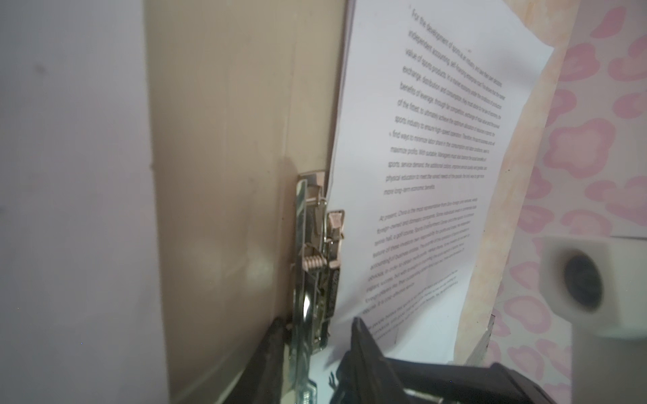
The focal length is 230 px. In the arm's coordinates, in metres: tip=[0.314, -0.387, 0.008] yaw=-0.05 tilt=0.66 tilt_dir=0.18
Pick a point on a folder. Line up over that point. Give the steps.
Folder: at (228, 139)
Where the gripper would land: (314, 332)
Offset right in the picture ≈ -0.025 m
Offset up in the picture ≈ 0.074 m
Picture right, in the arm's axes = (cos(yaw), sin(yaw)) = (cos(-0.05), sin(-0.05)) = (0.999, -0.050)
Picture up, in the arm's axes = (-sin(yaw), cos(yaw)) = (0.050, 0.999)
Move = offset right × picture right + offset up × picture up = -0.025 × (0.999, -0.050) + 0.074 × (0.050, 0.999) = (-0.021, 0.075) m
Target = tip + move = (0.314, -0.387) + (-0.021, 0.075) = (0.293, -0.312) m
Length of the move = √((-0.021)² + 0.075²) = 0.078 m
Lined up before moving (within 0.02 m)? 0.078 ≥ 0.02, so no
